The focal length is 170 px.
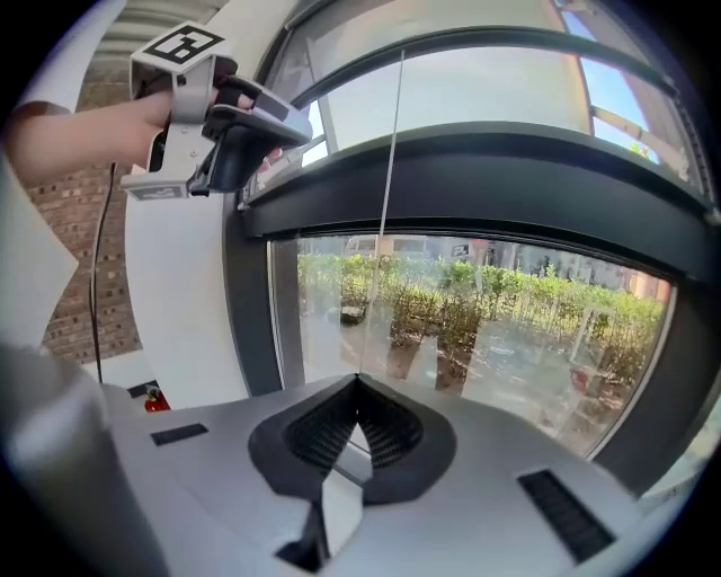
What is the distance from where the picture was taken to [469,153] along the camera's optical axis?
111 millimetres

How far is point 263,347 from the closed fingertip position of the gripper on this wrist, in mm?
517

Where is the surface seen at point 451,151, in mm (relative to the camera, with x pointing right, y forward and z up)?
(82, 118, 125)

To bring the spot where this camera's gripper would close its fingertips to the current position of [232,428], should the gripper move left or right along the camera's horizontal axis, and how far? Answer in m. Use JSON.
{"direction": "left", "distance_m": 0.037}

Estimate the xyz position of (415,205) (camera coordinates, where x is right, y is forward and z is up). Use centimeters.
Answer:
(5.4, 15.3, 8.3)

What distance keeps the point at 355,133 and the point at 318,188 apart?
1.505ft

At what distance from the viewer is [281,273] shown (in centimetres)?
49.3

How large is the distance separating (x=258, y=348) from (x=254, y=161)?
52.4 cm

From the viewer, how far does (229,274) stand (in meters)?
0.385

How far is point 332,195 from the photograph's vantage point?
8.05 inches

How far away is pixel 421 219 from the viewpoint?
0.159 metres

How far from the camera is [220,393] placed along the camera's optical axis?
0.403m

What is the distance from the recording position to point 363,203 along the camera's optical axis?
18.4cm

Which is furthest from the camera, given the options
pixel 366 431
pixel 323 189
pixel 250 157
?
pixel 323 189

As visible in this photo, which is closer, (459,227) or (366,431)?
(366,431)

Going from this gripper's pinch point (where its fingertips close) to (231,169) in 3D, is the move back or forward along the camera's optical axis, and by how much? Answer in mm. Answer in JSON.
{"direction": "forward", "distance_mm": 23}

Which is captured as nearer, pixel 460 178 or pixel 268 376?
pixel 460 178

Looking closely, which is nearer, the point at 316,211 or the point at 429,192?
the point at 429,192

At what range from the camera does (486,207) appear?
11.8 centimetres

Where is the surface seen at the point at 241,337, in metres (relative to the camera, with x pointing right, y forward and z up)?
(-0.353, 0.438, -0.141)

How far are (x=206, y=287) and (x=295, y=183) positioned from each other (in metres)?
0.361

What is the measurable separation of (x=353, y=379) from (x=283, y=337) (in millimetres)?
534

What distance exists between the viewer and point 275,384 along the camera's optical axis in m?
0.549

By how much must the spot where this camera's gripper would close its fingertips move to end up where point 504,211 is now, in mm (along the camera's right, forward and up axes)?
(127, 4, 119)

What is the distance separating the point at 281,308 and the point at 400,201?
493 millimetres

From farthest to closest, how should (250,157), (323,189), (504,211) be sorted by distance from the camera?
(323,189), (250,157), (504,211)

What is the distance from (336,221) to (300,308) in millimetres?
433
